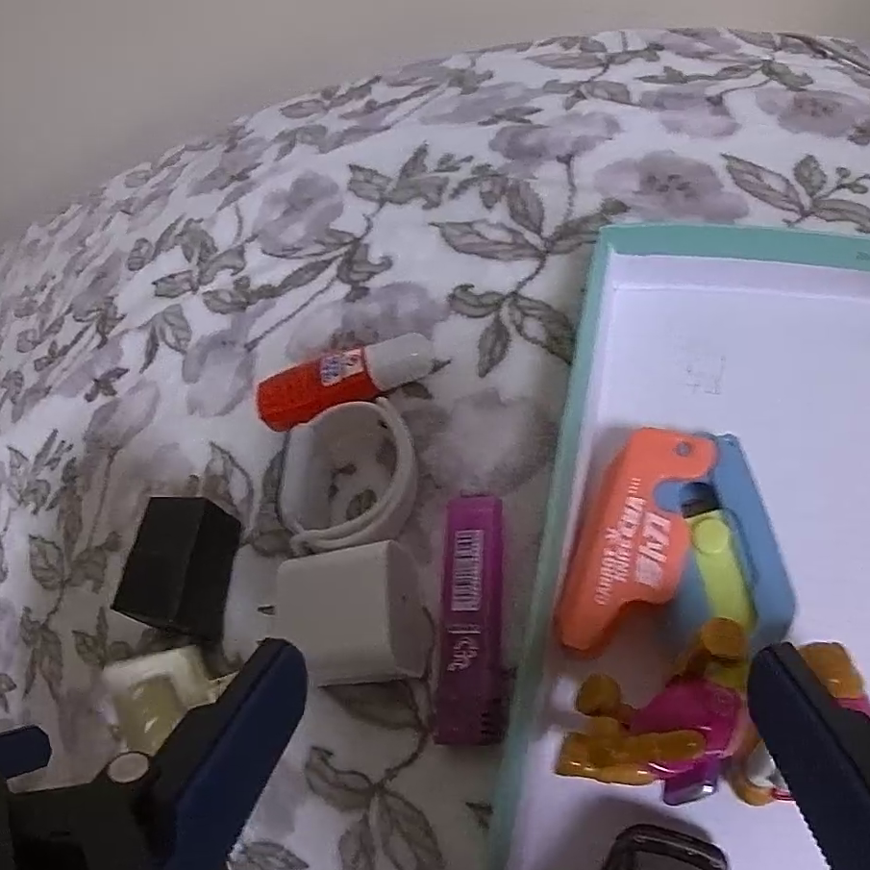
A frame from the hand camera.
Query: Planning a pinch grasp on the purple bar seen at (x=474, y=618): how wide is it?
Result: About 2.0 centimeters
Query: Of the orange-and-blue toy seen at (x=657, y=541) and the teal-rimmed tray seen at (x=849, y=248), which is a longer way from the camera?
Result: The teal-rimmed tray
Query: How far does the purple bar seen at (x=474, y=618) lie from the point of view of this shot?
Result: About 17.6 centimeters
